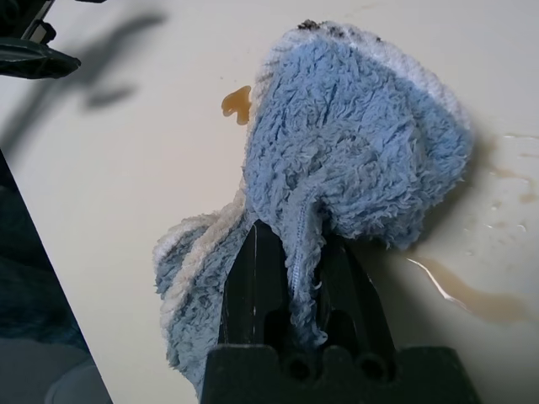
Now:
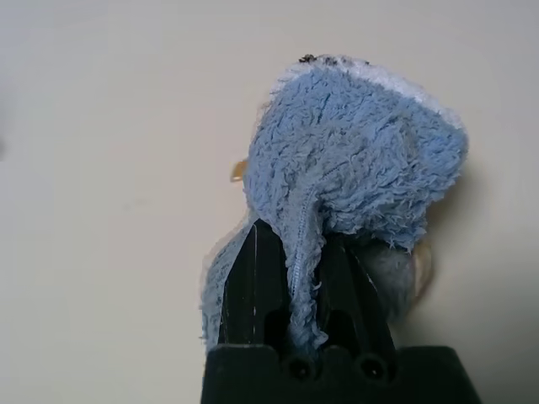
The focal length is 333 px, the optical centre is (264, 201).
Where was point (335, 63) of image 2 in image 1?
moved
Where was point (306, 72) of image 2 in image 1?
moved
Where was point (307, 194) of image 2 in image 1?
moved
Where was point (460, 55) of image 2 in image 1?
out of view
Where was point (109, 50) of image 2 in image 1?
out of view
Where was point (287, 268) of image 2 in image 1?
on the gripper
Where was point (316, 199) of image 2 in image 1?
moved
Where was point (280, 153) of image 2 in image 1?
moved
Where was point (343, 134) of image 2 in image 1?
moved
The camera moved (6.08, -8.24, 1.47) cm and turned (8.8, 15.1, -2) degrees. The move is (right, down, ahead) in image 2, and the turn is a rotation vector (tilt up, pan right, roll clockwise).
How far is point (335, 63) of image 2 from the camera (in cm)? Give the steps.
Same point in image 1: it moved, so can't triangulate
Estimated depth ~ 11.5 cm
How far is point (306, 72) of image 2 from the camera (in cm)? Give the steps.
Same point in image 1: it moved, so can't triangulate
Estimated depth ~ 11.6 cm
